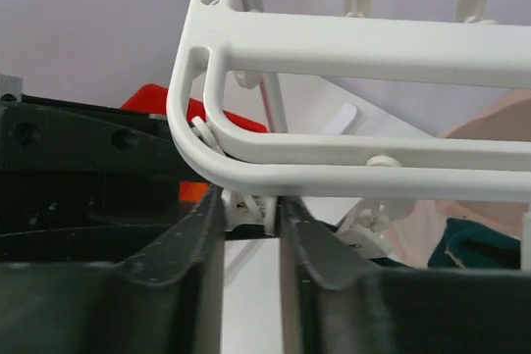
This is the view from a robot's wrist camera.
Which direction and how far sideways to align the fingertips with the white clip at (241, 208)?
Left 4 millimeters.
